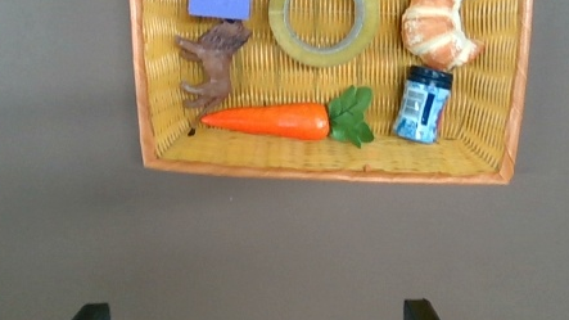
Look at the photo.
If the croissant were picked up and set down at the carrot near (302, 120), it would have traveled across the image to the left.
Vertical direction in the photo, the carrot to the croissant: up.
